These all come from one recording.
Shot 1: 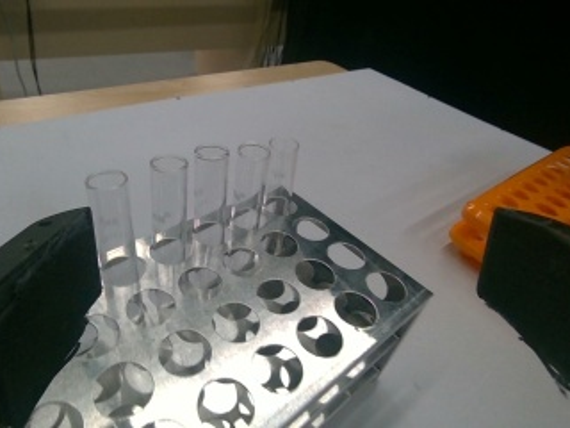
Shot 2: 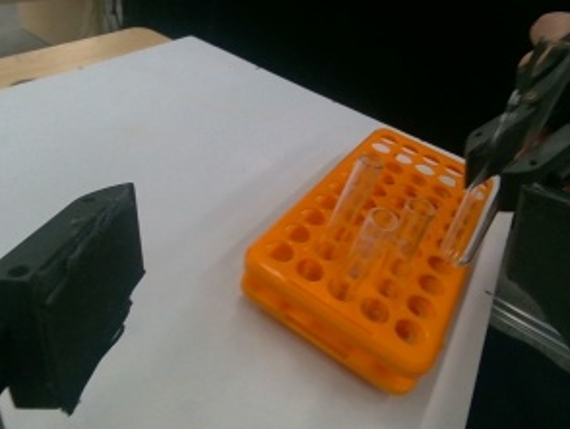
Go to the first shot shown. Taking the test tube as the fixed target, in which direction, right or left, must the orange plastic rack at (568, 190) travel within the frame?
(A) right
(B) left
B
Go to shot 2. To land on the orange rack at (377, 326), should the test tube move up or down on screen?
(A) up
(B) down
B
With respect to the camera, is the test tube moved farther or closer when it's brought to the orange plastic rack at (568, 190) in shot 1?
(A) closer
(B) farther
B
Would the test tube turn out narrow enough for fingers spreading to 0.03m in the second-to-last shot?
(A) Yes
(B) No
A
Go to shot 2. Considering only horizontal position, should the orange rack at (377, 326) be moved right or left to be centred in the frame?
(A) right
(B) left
B
